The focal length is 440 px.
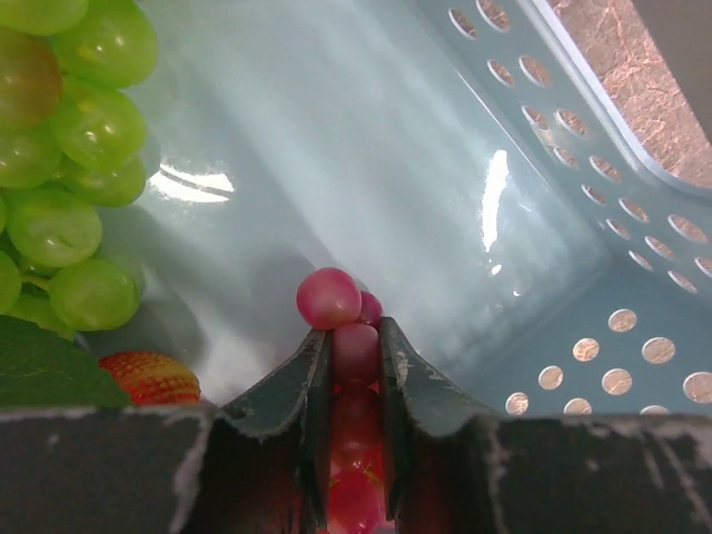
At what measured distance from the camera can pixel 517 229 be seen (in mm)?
143

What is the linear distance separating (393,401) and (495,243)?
0.08 m

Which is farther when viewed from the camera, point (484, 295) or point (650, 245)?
point (484, 295)

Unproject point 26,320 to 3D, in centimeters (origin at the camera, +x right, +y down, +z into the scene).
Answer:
(-7.5, 1.2, 9.5)

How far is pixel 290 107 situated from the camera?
0.388 ft

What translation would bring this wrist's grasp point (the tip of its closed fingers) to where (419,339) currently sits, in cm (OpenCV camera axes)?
(2.3, 0.7, 0.7)

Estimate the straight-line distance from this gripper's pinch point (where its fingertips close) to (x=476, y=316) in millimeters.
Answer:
44

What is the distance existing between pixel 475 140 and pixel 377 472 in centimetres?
9.7

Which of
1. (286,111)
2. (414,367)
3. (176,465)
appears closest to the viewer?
(176,465)

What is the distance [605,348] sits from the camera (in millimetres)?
135

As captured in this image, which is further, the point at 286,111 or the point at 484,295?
the point at 484,295

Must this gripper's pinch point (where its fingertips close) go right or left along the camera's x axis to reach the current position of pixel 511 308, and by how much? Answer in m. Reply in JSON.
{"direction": "right", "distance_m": 0.056}

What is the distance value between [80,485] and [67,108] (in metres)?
0.08

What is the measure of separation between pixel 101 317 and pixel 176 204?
1.47 inches

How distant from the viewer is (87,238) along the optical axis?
0.10 meters

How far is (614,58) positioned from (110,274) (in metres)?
0.15

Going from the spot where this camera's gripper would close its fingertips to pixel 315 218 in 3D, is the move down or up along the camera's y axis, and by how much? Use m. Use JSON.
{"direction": "up", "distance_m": 0.034}

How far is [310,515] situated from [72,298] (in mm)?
76

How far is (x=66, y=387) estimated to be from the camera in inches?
3.53

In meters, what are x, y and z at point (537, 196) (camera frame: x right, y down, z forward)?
(0.056, -0.022, 0.138)

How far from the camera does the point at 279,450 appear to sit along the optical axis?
45 mm

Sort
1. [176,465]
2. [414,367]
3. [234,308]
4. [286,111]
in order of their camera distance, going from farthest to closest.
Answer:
[234,308], [286,111], [414,367], [176,465]

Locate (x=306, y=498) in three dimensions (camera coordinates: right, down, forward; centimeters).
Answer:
(-0.8, 3.5, 6.4)

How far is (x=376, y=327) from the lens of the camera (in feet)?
0.43

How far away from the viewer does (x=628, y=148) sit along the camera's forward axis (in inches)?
3.50

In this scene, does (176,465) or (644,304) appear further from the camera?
(644,304)

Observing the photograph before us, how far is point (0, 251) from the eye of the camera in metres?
0.10
